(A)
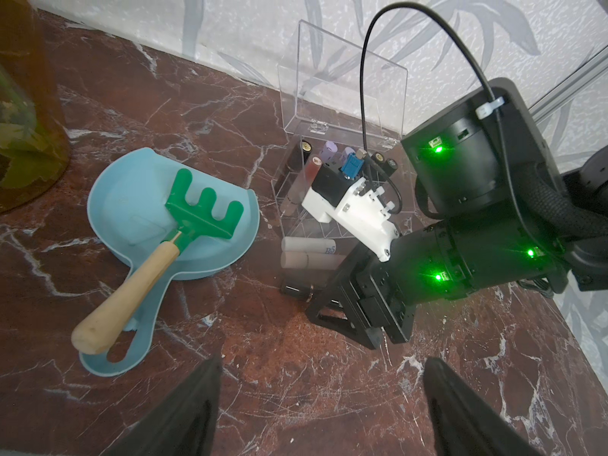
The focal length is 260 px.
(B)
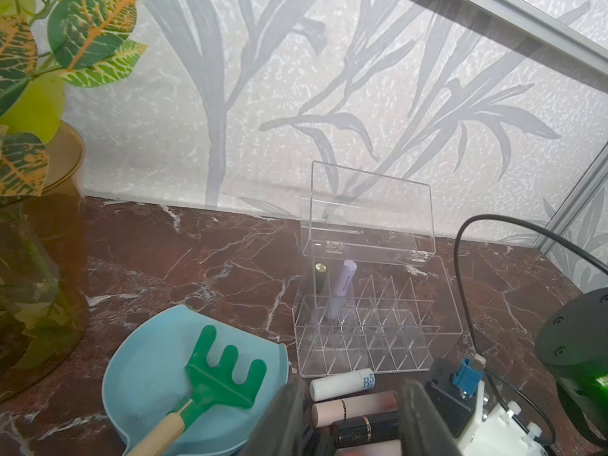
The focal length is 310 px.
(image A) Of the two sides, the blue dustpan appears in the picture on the left.
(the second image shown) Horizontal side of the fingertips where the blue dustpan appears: left
